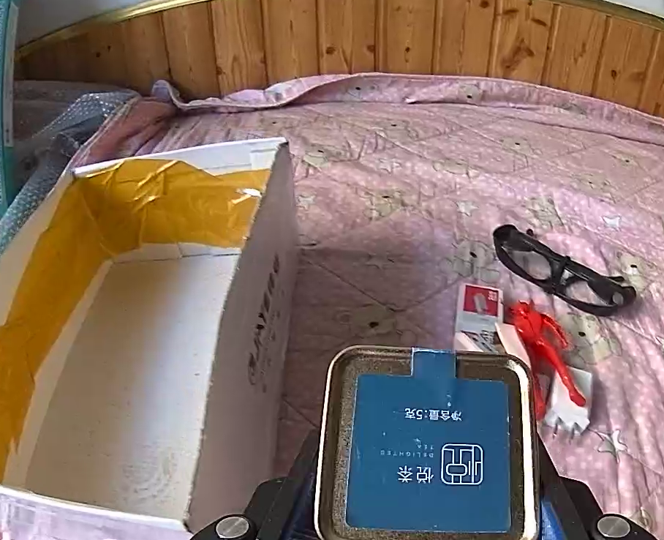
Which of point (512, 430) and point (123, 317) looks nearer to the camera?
point (512, 430)

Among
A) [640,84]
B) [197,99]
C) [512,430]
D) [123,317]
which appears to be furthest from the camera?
[197,99]

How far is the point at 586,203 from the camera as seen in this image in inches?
18.20

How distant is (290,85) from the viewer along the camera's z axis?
707 mm

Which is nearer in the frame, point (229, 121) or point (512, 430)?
point (512, 430)

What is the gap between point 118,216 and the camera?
419 mm

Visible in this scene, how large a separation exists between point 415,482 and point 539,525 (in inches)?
1.11

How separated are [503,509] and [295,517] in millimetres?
43

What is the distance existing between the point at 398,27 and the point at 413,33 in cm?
2.6

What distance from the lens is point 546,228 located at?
17.44 inches

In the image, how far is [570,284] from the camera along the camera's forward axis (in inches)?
14.91

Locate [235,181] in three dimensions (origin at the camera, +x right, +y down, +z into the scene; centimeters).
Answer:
(-8.8, -8.0, 39.3)

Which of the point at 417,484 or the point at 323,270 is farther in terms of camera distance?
the point at 323,270

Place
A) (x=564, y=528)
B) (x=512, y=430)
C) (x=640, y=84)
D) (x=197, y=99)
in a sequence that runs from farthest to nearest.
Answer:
(x=197, y=99) → (x=640, y=84) → (x=512, y=430) → (x=564, y=528)

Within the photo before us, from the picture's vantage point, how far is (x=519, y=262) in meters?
0.405

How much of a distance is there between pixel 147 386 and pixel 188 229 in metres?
0.163

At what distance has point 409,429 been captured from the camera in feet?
0.296

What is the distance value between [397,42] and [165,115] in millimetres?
402

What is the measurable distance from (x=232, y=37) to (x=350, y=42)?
20.1 cm

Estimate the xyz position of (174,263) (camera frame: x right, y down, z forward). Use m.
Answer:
(-0.165, -0.010, 0.449)

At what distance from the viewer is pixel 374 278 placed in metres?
0.406

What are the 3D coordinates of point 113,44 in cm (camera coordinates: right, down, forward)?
(-42.6, -42.5, 69.7)

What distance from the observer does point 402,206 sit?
0.483 meters
